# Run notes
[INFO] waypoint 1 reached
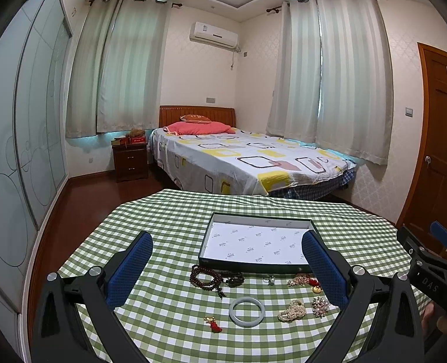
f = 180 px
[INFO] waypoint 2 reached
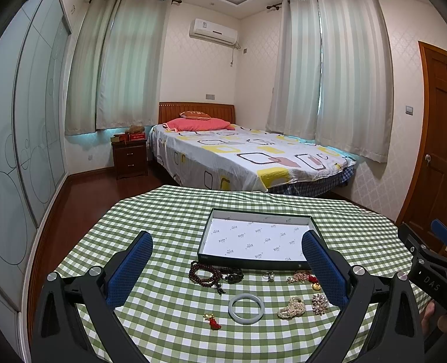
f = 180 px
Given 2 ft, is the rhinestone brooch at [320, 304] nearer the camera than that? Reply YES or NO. YES
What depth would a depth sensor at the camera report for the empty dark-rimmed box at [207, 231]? About 1.6 ft from the camera.
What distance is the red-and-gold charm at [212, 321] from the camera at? The red-and-gold charm at [212, 321] sits about 0.8 ft away.
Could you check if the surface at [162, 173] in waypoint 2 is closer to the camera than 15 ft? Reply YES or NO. YES
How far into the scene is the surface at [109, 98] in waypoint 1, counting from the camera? It's about 5.9 ft away.
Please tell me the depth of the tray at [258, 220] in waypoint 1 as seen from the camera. About 1.8 ft.
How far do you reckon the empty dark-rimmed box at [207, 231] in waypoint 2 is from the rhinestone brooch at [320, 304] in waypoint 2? 1.1 ft or so.
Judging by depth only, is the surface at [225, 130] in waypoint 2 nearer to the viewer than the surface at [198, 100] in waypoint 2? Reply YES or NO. YES
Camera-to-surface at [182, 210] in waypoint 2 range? Looks like 2.0 ft.
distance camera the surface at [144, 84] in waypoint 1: It's 6.6 ft away.
